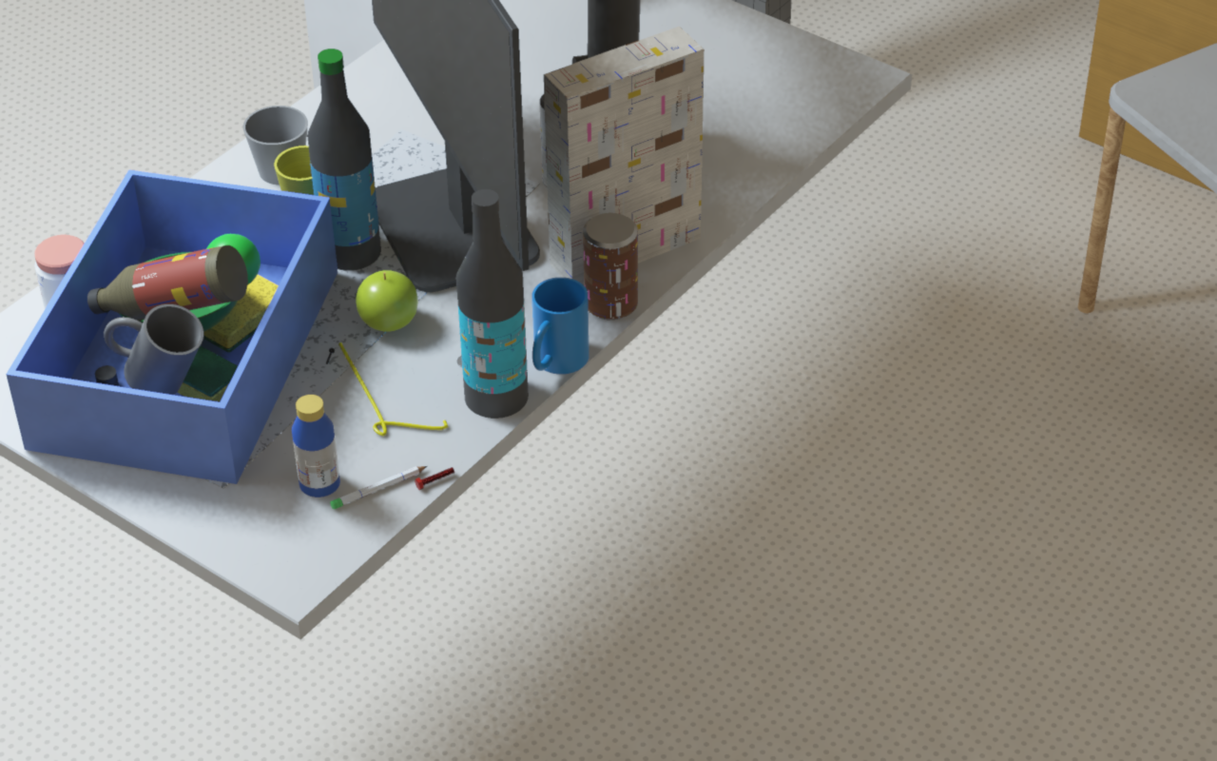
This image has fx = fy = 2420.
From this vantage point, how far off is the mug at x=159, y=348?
274 cm
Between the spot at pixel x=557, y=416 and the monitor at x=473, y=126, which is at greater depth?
the spot at pixel x=557, y=416
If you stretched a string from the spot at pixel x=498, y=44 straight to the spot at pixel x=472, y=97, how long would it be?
18 cm
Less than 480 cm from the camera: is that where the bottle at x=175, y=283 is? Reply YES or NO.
YES
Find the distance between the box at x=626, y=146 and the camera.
291 cm
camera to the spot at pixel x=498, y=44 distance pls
265 cm
